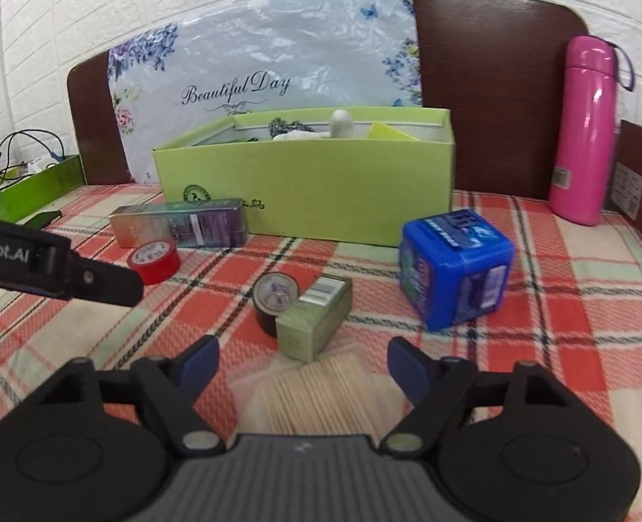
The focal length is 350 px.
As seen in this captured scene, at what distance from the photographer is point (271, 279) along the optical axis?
23.1 centimetres

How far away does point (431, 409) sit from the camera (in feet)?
0.23

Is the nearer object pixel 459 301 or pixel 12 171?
pixel 459 301

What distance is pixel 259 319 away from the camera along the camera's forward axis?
212 mm

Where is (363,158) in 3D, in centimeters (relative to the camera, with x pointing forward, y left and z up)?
(24.6, -3.1, 7.5)

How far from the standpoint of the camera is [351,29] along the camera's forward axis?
1.082ft

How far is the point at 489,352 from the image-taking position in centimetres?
18.3

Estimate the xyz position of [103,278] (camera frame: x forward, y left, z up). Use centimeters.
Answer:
(13.1, 9.5, -0.8)

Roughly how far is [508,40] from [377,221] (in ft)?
0.86

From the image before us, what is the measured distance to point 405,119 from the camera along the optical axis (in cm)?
36.1

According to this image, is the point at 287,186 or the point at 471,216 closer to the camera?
the point at 471,216

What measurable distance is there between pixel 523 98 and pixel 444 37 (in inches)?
4.34

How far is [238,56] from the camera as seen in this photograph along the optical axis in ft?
1.26

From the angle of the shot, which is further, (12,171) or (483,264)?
(12,171)

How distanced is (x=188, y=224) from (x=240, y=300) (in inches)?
4.18

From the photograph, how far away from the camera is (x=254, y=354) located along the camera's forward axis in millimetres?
199

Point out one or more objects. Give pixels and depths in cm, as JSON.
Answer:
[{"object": "pink flask", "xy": [586, 131], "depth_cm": 25.0}, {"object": "dark green tray", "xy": [31, 187], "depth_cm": 48.3}, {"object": "long metallic box", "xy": [180, 227], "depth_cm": 30.3}, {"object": "lime green box", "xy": [315, 187], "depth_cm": 27.4}, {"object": "small olive box", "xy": [315, 318], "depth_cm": 18.5}, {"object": "blue tub", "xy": [455, 271], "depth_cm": 18.0}]

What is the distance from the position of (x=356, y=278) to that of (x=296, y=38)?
0.30 meters
